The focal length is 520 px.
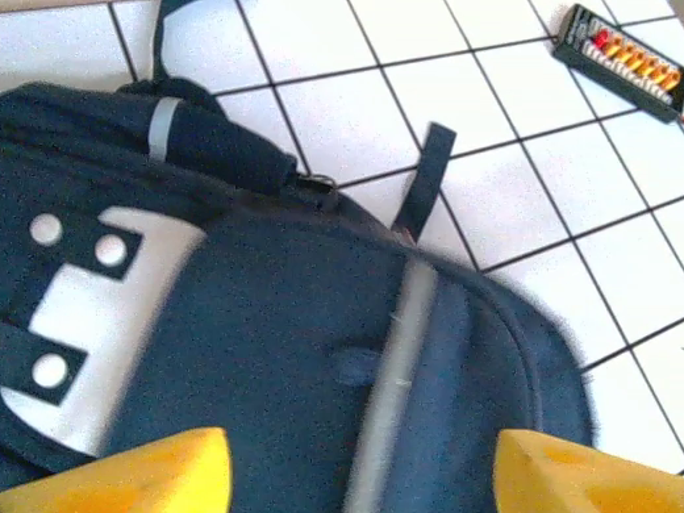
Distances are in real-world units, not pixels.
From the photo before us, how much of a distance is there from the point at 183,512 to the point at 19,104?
29.1cm

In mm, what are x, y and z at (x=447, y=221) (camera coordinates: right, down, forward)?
(85, -28, 418)

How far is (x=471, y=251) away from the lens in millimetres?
414

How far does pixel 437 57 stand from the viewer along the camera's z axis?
47.7cm

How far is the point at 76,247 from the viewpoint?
0.837 ft

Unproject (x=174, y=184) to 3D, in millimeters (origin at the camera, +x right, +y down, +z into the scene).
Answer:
(-90, -38, 281)

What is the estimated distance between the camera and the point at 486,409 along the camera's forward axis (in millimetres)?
249

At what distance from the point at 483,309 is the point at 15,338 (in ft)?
0.718

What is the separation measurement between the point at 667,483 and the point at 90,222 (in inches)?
10.24

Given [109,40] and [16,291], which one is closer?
[16,291]

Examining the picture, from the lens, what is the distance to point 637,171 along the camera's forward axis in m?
0.491

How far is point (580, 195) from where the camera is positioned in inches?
18.22

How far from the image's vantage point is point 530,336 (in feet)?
0.863

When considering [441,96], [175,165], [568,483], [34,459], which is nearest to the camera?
[568,483]

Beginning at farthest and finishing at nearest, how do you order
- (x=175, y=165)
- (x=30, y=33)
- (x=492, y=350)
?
(x=30, y=33) → (x=175, y=165) → (x=492, y=350)

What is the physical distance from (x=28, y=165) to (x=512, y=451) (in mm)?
280

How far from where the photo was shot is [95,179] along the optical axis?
0.276m

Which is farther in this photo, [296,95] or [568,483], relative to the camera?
[296,95]

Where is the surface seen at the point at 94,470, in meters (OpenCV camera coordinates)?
(-0.036, 0.031, 0.074)

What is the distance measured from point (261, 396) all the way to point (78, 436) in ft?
0.262

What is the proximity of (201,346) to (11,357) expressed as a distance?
81 mm

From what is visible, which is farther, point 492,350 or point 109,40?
point 109,40

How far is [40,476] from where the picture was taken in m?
0.222
